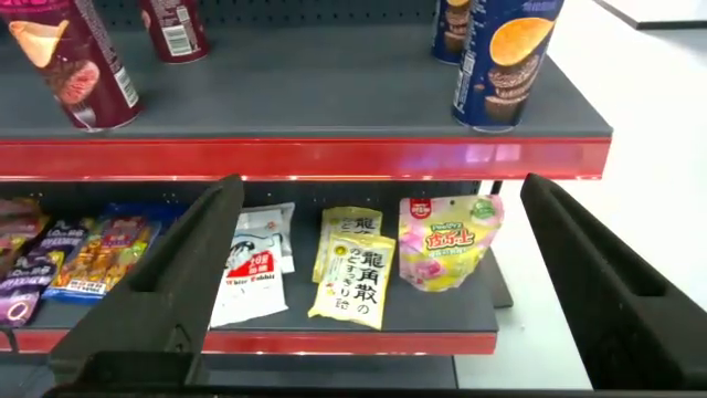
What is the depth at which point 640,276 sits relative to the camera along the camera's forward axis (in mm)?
83

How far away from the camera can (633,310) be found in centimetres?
7.4

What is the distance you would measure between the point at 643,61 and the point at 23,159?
3.044 metres

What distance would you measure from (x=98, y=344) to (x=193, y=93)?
389 mm

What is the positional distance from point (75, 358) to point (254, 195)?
784 mm

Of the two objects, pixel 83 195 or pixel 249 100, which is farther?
pixel 83 195

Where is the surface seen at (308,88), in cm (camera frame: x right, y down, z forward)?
(-5.1, -12.5, 40.0)

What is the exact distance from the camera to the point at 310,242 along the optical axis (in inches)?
30.48

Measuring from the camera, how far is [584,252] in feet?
0.298

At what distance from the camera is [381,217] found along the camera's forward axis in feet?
2.672

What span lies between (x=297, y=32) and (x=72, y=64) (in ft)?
1.033

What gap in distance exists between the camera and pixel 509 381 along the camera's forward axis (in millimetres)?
1076

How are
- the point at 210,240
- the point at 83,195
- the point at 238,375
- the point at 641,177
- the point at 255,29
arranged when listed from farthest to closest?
1. the point at 641,177
2. the point at 238,375
3. the point at 83,195
4. the point at 255,29
5. the point at 210,240

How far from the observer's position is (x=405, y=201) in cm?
58.8

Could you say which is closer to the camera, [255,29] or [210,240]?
[210,240]

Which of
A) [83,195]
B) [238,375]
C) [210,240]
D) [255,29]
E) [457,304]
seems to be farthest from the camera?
[238,375]

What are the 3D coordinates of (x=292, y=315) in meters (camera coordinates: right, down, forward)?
(-0.115, 0.206, 0.660)

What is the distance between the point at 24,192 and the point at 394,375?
3.302 ft

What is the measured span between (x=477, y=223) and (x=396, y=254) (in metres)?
0.215

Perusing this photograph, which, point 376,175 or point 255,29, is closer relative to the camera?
point 376,175

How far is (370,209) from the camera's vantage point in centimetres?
82.8

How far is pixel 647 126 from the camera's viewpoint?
75.00 inches

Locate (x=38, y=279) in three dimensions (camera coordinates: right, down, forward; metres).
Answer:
(-0.630, 0.151, 0.715)
